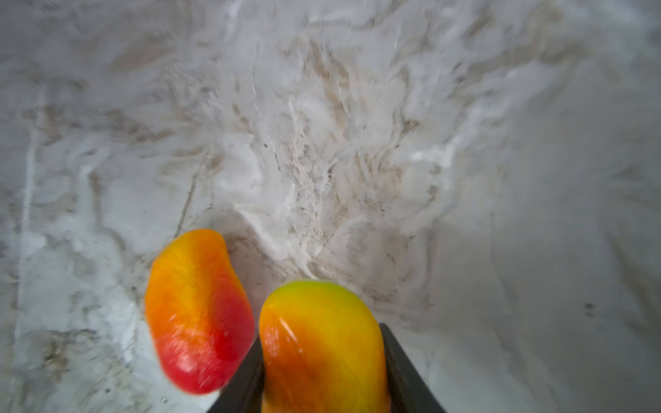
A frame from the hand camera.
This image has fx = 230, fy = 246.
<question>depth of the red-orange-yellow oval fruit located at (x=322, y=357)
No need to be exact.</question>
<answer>Relative to the camera, the red-orange-yellow oval fruit located at (x=322, y=357) sits at a depth of 67 millimeters.</answer>
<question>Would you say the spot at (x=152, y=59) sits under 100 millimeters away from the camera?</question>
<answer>no</answer>
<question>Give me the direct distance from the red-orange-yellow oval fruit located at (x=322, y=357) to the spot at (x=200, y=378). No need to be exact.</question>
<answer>The real-world distance between the red-orange-yellow oval fruit located at (x=322, y=357) and the spot at (x=200, y=378) is approximately 83 millimeters.</answer>
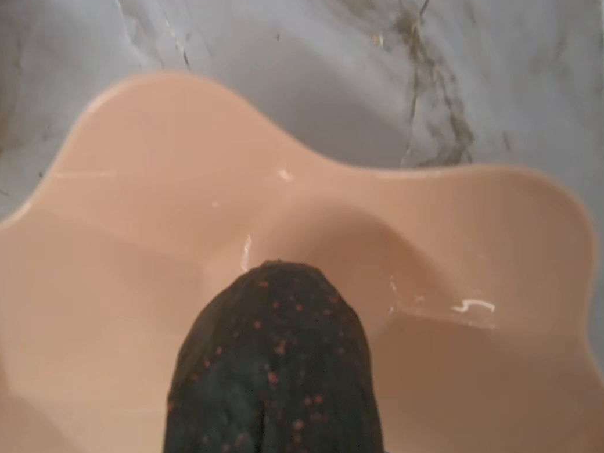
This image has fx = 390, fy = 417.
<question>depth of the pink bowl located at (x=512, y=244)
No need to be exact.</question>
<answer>Relative to the camera, the pink bowl located at (x=512, y=244) sits at a depth of 103 millimeters.</answer>
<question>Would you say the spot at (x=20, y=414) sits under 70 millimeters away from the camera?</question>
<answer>no</answer>
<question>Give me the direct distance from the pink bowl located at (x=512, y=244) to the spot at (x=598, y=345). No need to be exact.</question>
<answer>The real-world distance between the pink bowl located at (x=512, y=244) and the spot at (x=598, y=345) is approximately 108 millimeters.</answer>
